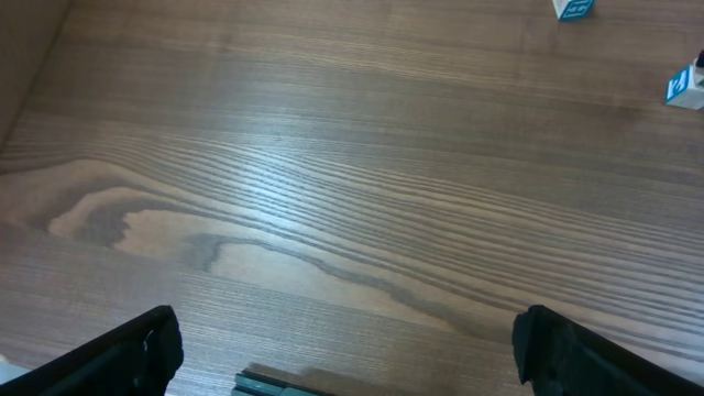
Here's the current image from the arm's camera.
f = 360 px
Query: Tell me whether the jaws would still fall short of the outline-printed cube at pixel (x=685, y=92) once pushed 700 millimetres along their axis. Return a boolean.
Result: False
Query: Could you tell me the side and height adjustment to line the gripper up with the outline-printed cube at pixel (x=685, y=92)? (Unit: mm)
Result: 331 right, 12 up
